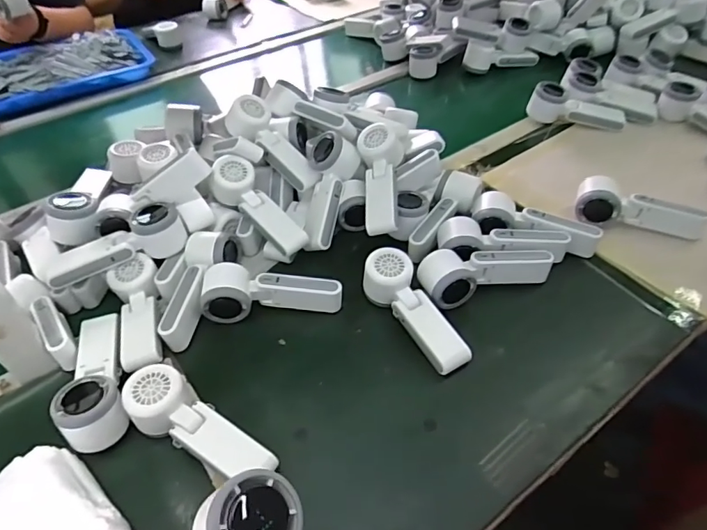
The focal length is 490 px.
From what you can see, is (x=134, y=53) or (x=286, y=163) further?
(x=134, y=53)

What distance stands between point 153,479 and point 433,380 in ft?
0.978

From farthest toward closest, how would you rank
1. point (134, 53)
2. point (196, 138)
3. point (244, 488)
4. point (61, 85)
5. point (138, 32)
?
point (138, 32)
point (134, 53)
point (61, 85)
point (196, 138)
point (244, 488)

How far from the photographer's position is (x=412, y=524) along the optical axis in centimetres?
44.2

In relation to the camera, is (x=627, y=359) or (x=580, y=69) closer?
(x=627, y=359)

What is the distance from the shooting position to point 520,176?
78.5 centimetres

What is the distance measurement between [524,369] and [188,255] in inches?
16.82

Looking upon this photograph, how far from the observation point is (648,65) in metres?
0.927

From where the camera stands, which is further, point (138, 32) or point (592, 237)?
point (138, 32)

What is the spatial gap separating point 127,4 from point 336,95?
1.085 meters

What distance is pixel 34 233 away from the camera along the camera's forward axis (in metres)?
0.672

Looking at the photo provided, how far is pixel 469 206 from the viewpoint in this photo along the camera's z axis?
69.1 centimetres

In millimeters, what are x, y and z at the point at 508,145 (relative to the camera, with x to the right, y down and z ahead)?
(265, -204, 841)

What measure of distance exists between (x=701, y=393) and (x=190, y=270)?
83.9cm

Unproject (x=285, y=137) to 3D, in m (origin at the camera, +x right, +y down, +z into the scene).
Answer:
(-0.099, -0.186, 0.714)

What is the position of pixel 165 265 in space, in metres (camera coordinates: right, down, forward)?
(-0.238, 0.000, 0.620)

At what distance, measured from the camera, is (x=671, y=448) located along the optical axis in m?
0.854

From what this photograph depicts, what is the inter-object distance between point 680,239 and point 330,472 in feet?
1.935

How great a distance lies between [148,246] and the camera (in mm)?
620

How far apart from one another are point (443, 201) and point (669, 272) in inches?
13.23

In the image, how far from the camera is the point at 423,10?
1.194 metres

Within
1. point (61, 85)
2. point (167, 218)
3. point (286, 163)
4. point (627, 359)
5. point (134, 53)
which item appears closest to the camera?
point (627, 359)

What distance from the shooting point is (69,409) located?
0.466 meters
